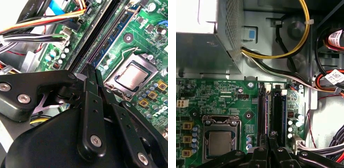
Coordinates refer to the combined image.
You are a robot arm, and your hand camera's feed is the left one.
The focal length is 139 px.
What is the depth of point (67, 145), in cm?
6.5
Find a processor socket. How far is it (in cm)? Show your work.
Location: (133, 75)
Opposite edges: (118, 89), (147, 60)
Size in the image = √((147 − 118)² + (89 − 60)²) = 41 px
Physical size ≈ 5.6 cm
Distance = focal length × physical size / size in the image = 139 × 5.6 / 41 = 19.0 cm
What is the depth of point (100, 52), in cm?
18.0
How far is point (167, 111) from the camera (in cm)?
22.4
